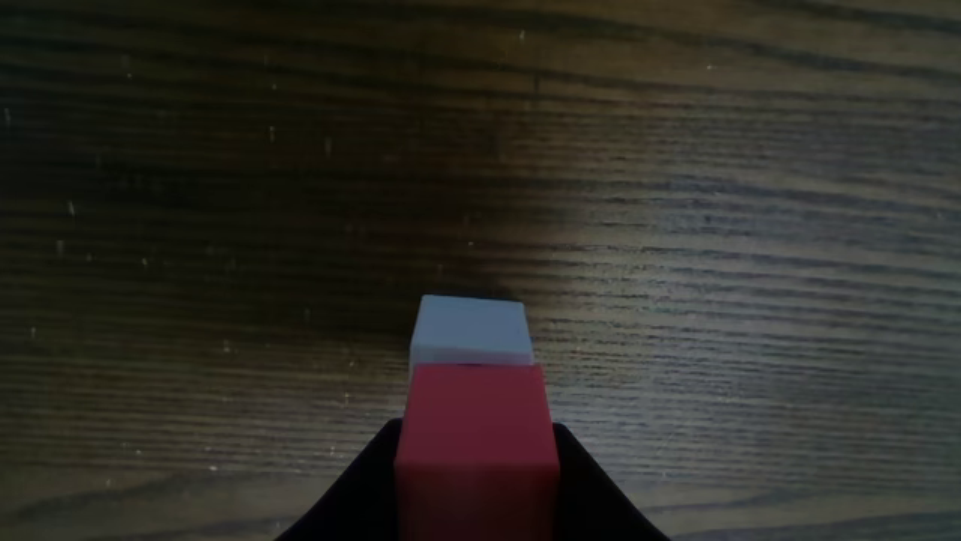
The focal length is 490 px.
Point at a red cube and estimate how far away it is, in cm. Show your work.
Pixel: (475, 463)
Opposite edges: (397, 453), (556, 453)
Apparent size = 556 - 397 = 159 px
Real size ~ 2.6 cm
Distance = focal length * real size / apparent size = 490 * 2.6 / 159 = 8.0 cm
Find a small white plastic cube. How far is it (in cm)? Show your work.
Pixel: (472, 331)
Opposite edges: (413, 334), (527, 326)
Apparent size = sqrt((527 - 413)**2 + (334 - 326)**2) = 114 px
Real size ~ 2.6 cm
Distance = focal length * real size / apparent size = 490 * 2.6 / 114 = 11.2 cm
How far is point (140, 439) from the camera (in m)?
0.139
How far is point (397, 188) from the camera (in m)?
0.115
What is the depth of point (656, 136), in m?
0.111
